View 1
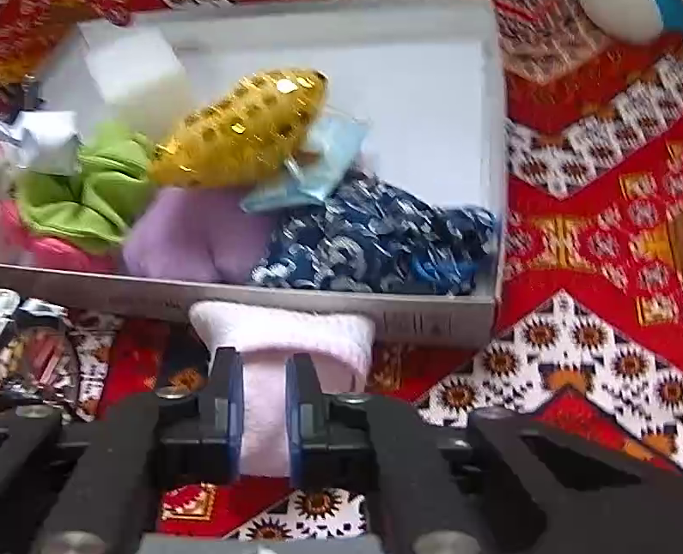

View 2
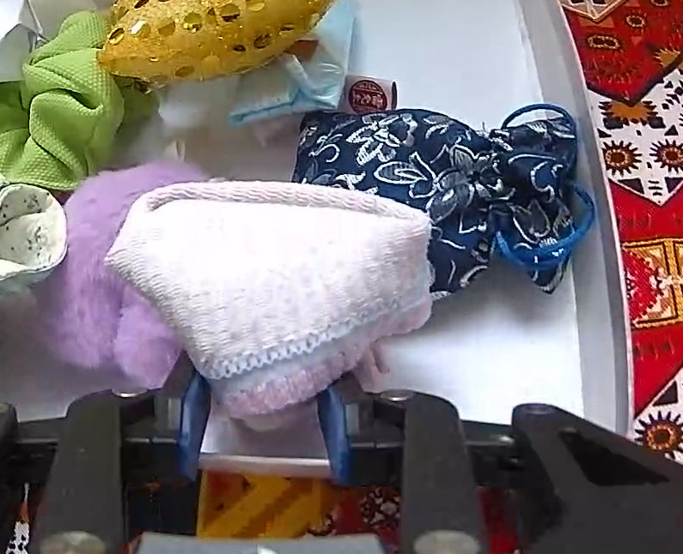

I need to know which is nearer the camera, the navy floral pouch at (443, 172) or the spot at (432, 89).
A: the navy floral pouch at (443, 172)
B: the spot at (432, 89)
A
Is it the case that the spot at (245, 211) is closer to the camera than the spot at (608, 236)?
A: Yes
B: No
A
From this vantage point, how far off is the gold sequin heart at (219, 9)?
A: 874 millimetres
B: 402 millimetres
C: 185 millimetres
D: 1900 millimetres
C
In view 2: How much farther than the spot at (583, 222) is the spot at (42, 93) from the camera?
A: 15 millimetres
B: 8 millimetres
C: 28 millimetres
C
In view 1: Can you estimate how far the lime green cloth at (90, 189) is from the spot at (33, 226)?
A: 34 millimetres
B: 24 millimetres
A
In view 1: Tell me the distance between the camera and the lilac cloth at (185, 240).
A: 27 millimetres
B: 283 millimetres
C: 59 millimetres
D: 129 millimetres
B
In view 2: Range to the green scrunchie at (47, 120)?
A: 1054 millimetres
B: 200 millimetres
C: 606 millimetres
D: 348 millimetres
B
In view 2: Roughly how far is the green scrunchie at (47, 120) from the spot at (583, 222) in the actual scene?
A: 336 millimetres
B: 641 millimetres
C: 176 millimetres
C
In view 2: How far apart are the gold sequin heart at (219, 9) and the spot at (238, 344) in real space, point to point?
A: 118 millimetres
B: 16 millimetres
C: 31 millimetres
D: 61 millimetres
A
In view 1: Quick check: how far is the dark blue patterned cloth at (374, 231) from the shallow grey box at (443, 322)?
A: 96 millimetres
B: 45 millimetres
B
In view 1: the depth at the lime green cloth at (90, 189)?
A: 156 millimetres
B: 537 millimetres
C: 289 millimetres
C
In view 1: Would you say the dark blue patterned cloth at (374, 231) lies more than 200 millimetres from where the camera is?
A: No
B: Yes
B
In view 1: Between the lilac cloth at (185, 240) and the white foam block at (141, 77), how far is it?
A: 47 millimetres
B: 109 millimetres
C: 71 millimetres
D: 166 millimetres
B
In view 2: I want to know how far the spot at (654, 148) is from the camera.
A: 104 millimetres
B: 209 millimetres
B
